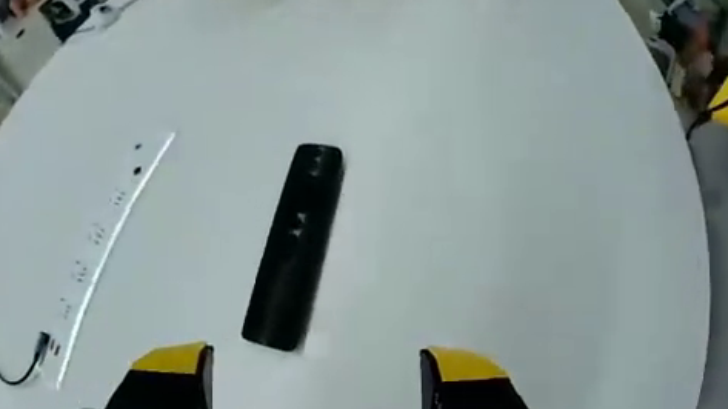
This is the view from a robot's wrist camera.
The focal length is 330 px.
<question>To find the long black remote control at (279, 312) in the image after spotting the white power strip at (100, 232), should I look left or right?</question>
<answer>right</answer>
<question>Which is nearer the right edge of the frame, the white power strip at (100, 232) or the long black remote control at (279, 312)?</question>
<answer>the long black remote control</answer>
